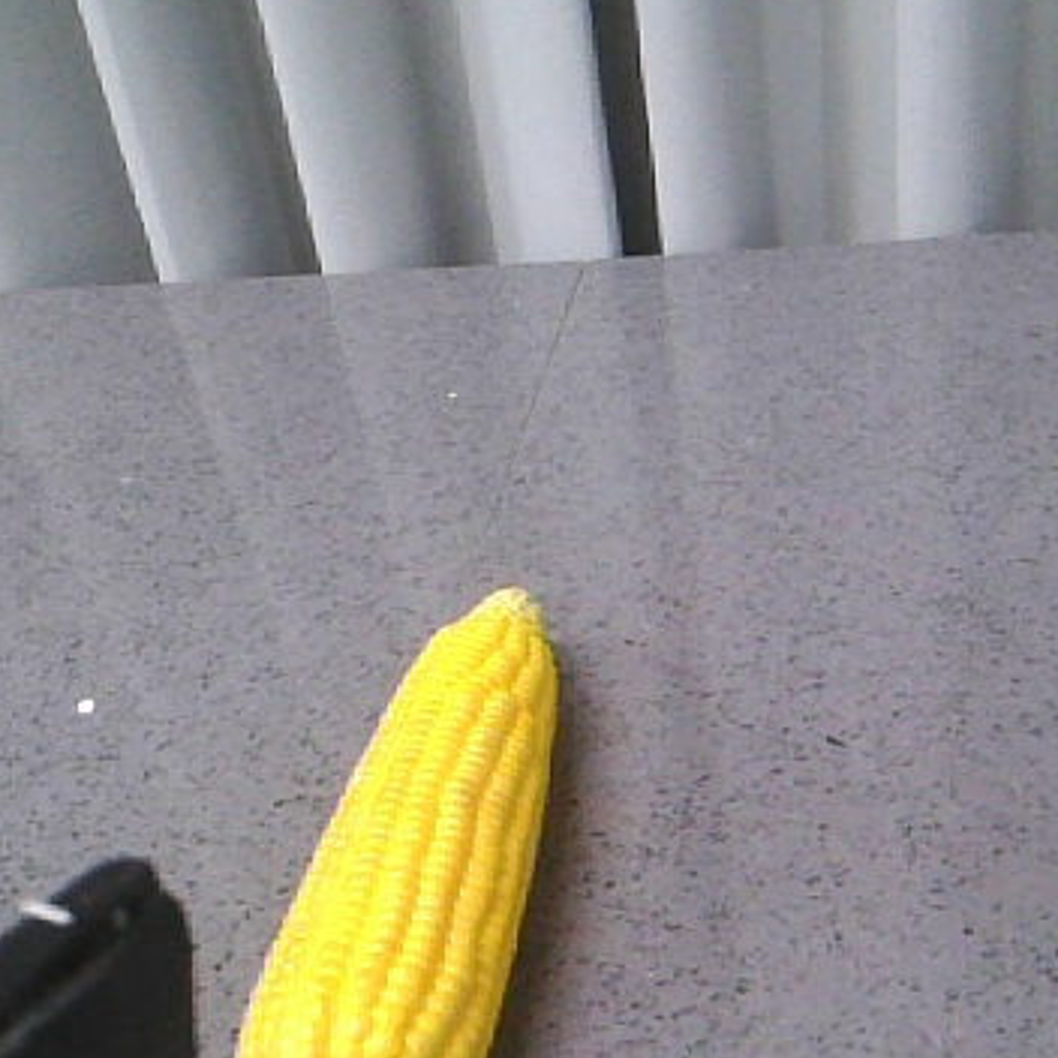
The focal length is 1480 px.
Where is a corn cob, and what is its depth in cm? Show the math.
Position in the image: (413, 885)
Edges: (316, 848), (524, 917)
Size in the image = sqrt((524 - 316)**2 + (917 - 848)**2) = 219 px
True size ~ 5.0 cm
Depth = focal length * true size / size in the image = 1480 * 5.0 / 219 = 33.8 cm
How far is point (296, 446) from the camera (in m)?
0.598
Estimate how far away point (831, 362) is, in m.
0.609
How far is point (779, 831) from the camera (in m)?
0.386
